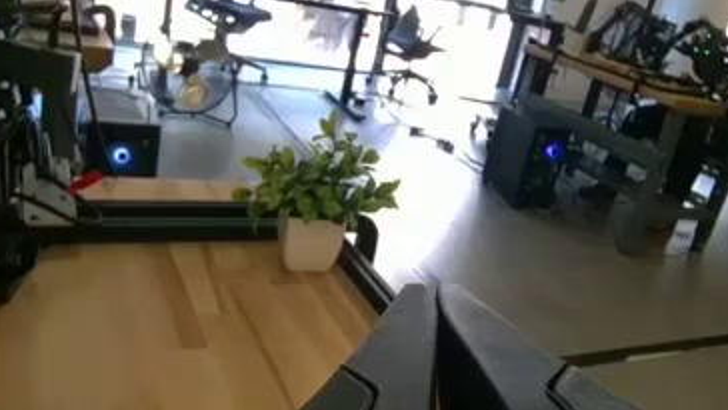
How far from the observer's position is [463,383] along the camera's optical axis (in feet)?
0.284

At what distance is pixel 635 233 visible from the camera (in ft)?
11.046

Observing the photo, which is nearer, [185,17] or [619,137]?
[619,137]

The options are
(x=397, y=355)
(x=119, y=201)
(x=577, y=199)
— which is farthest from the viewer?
(x=577, y=199)

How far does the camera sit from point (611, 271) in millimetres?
3157

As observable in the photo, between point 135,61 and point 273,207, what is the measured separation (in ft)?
11.905

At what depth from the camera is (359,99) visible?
5.172 meters

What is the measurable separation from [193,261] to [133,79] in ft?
10.973

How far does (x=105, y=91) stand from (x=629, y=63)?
267.4cm

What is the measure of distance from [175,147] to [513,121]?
1.881 metres

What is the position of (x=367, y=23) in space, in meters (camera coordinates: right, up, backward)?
(0.028, 1.413, -5.059)

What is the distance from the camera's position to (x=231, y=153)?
353.4cm

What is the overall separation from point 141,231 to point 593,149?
3.508 m

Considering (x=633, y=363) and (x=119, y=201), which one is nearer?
(x=119, y=201)

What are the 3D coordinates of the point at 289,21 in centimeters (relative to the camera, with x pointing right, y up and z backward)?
(-55.1, 136.5, -485.0)

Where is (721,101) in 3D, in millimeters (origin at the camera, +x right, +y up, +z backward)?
(1804, 526, -3206)

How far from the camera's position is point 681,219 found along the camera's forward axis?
11.176ft

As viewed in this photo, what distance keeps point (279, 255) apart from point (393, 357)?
70.0 cm

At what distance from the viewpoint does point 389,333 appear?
3.35 inches

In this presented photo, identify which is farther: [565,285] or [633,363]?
[565,285]

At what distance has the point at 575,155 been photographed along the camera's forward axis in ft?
12.331

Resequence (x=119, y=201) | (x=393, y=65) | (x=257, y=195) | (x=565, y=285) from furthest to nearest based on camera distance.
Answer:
(x=393, y=65) → (x=565, y=285) → (x=119, y=201) → (x=257, y=195)

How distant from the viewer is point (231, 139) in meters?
3.747
